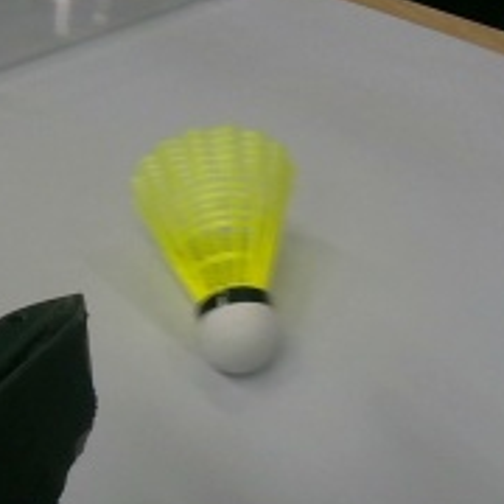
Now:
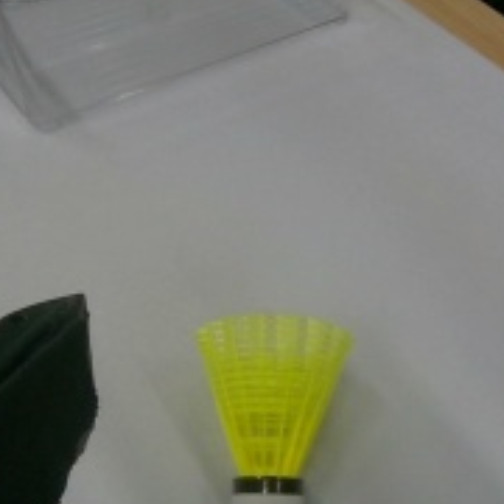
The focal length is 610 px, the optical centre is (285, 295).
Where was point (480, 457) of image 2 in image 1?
[446, 276]
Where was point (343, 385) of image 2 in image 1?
[293, 242]
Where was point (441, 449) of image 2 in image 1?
[405, 275]
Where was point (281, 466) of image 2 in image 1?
[242, 276]
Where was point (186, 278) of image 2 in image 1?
[113, 185]
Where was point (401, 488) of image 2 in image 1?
[375, 311]
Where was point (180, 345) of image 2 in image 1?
[117, 235]
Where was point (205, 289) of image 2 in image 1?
hidden
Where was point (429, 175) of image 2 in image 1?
[337, 85]
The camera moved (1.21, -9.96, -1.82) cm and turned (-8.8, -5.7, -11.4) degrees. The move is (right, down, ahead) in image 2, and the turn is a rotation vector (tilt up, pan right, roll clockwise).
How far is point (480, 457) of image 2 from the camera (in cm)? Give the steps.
In image 1: (446, 276)
Lens distortion: small
Corrected for the turn = (446, 276) rotated by (8.8, 5.7, 11.4) degrees = (525, 220)
Disparity in y = 220 - 457 = -237 px
Pixels from centre = 220 - 295 = -75 px
Depth = (focal length * move down - pixels from centre * move ahead) / disparity = (610 * (-9.96) - (-75) * (-1.82)) / (-237) = (-6075.6 - 136.5) / (-237) = -6212.1 / (-237) = 26.2 cm
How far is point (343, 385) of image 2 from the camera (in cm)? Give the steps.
In image 1: (293, 242)
Lens distortion: small
Corrected for the turn = (293, 242) rotated by (8.8, 5.7, 11.4) degrees = (375, 154)
Disparity in y = 154 - 385 = -231 px
Pixels from centre = 154 - 295 = -141 px
Depth = (focal length * move down - pixels from centre * move ahead) / disparity = (610 * (-9.96) - (-141) * (-1.82)) / (-231) = (-6075.6 - 256.62) / (-231) = -6332.22 / (-231) = 27.4 cm
